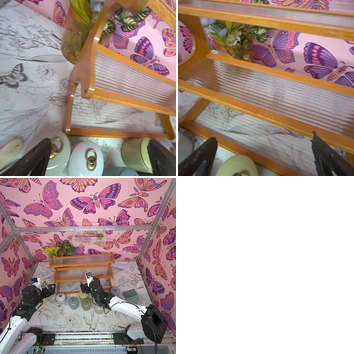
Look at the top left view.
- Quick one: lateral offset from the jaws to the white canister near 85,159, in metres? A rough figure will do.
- left: 0.03 m
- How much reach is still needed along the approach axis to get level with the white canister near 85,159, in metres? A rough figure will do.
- 0.05 m
